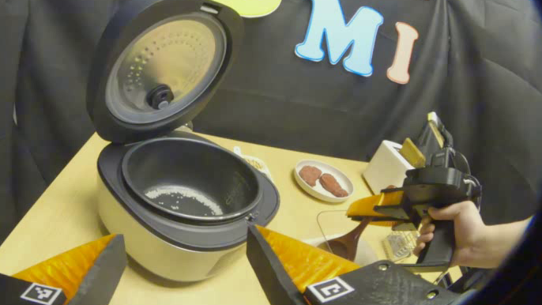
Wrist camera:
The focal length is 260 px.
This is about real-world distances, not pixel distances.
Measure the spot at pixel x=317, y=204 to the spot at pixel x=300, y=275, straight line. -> Approximately 60.5 cm
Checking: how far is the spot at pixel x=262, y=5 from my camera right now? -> Approximately 69.3 cm
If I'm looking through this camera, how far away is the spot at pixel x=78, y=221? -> Approximately 34.6 cm
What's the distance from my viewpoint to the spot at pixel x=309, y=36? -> Approximately 81.5 cm
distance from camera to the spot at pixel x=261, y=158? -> Approximately 83.2 cm
